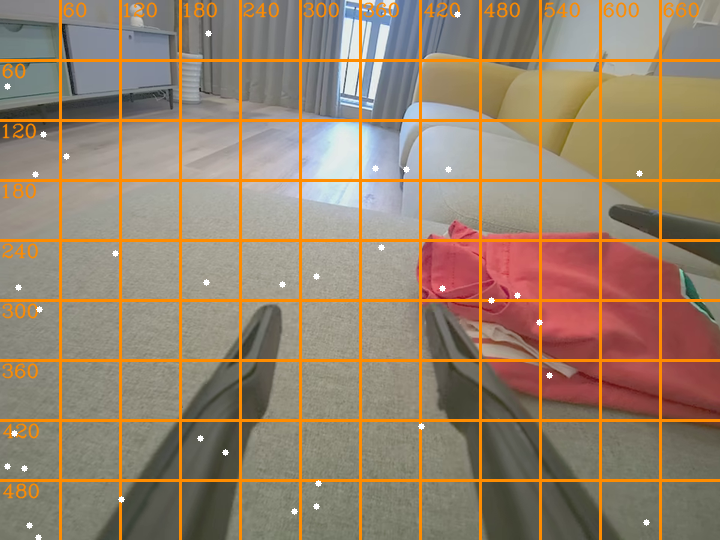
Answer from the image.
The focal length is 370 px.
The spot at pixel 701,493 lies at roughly 0.6 feet from the camera.
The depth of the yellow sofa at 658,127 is 3.3 feet.
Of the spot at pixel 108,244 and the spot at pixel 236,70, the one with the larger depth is the spot at pixel 236,70.
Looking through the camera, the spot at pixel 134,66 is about 7.1 feet away.
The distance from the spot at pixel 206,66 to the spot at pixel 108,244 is 12.7 feet.
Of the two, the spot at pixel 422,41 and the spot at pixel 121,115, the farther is the spot at pixel 422,41.
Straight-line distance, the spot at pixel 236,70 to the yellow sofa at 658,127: 11.5 feet.
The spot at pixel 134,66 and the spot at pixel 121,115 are 1.0 feet apart.
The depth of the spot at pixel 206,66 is 11.3 feet.
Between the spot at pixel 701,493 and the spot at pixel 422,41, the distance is 12.2 feet.
